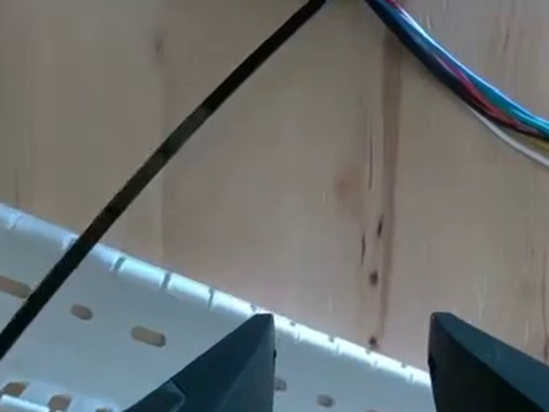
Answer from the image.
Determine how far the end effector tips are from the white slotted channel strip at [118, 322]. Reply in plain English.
The gap from the gripper tips to the white slotted channel strip at [118, 322] is around 11.1 centimetres.
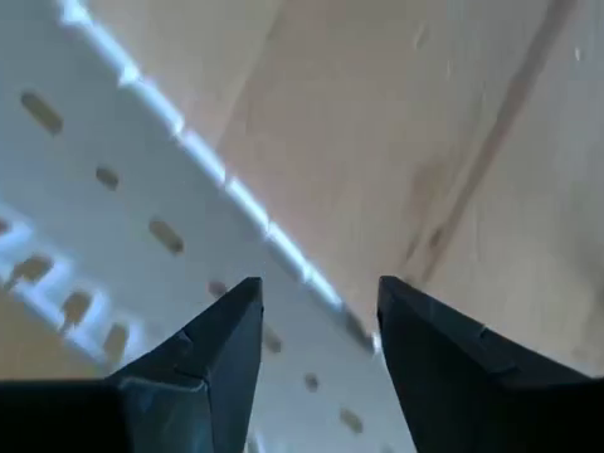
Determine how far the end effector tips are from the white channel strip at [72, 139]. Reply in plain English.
The gap from the gripper tips to the white channel strip at [72, 139] is around 8.6 centimetres.
